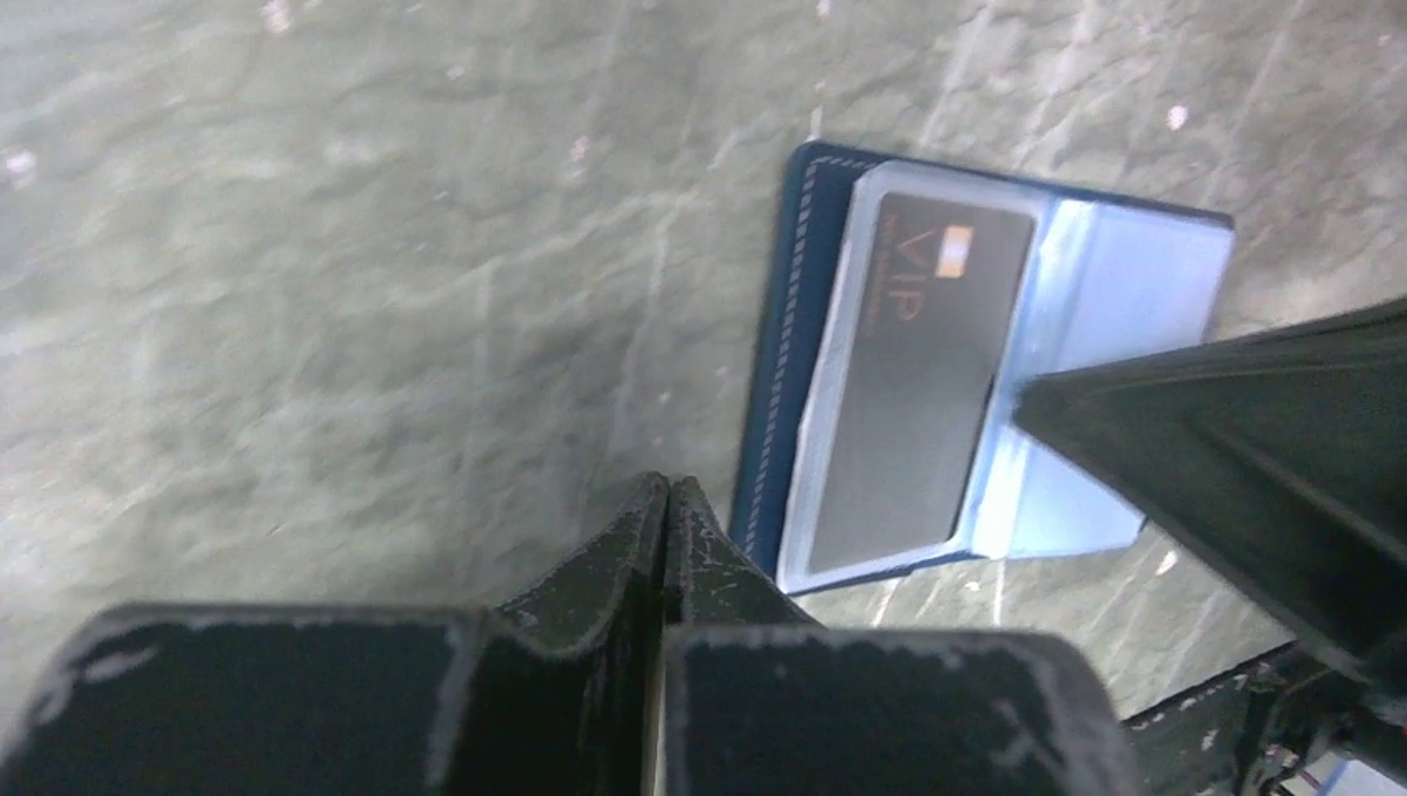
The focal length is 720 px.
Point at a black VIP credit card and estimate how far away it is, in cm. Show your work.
Pixel: (949, 247)
Endpoints: (891, 554), (958, 202)
Size in pixels = sqrt((958 - 891)^2 + (554 - 202)^2) = 358 px
Actual size ≈ 8.5 cm
Distance from the camera = focal length * actual size / size in pixels = 720 * 8.5 / 358 = 17.1 cm
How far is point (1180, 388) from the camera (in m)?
0.150
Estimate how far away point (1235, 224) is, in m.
0.217
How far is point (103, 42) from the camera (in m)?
0.094
